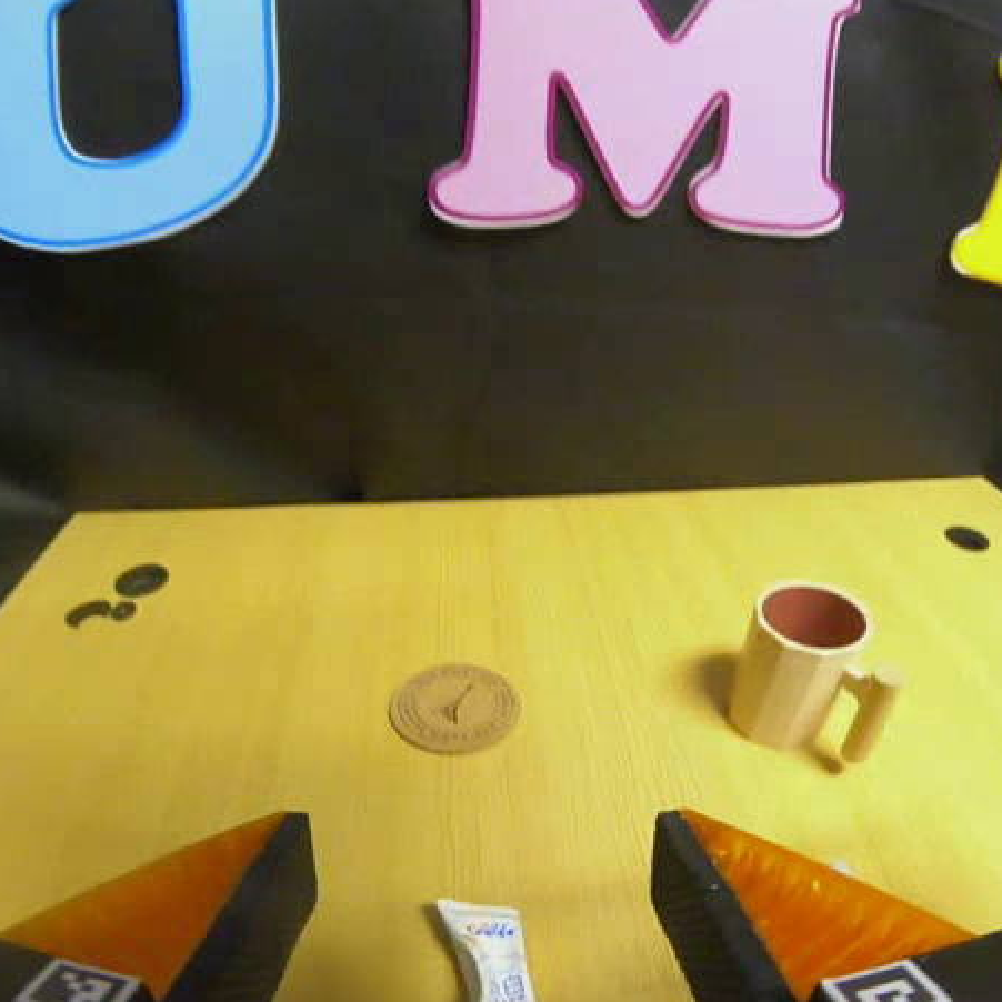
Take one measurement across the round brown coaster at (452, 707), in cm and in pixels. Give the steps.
Real size ≈ 9.3 cm
Edge pixels: (389, 709), (520, 709)
Size in the image = 520 − 389 = 131 px
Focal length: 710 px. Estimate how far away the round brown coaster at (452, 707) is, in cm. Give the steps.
Distance from the camera = focal length × real size / size in the image = 710 × 9.3 / 131 = 50.4 cm
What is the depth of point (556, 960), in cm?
30.4
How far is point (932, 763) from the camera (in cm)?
40.4
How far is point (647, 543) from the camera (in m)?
0.677
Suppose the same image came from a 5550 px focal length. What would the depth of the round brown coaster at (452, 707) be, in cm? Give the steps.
Distance from the camera = focal length × real size / size in the image = 5550 × 9.3 / 131 = 394.0 cm
